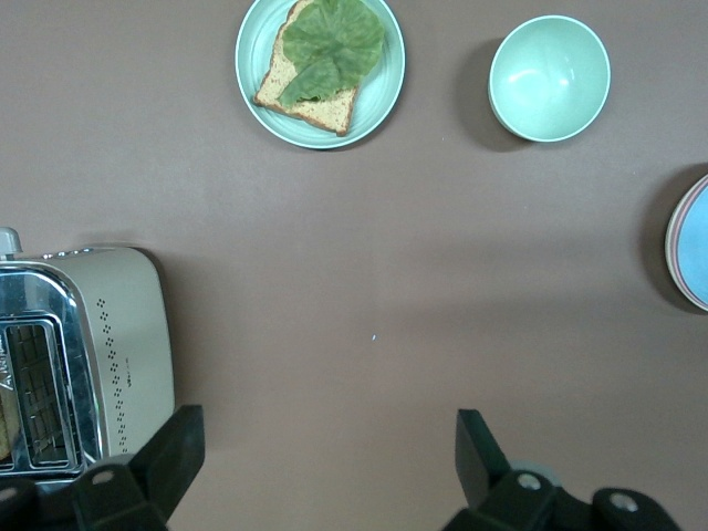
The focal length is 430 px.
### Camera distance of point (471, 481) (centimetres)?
Roughly 12.8 cm from the viewpoint.

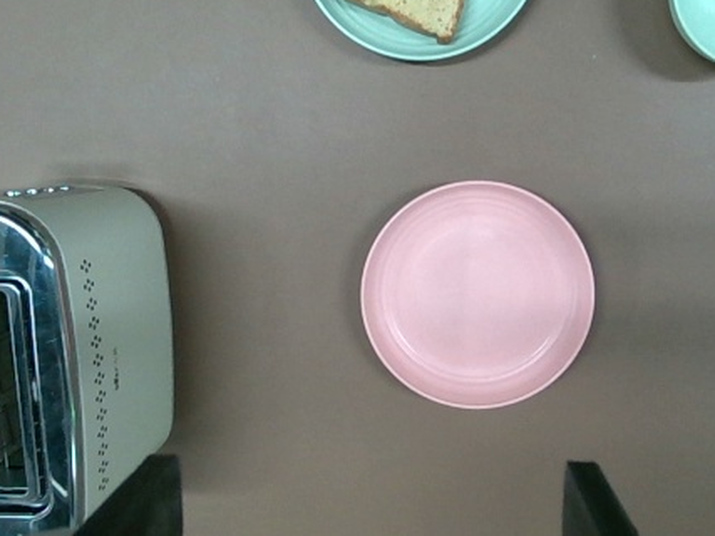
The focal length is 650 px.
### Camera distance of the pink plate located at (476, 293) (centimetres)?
Roughly 56.8 cm from the viewpoint.

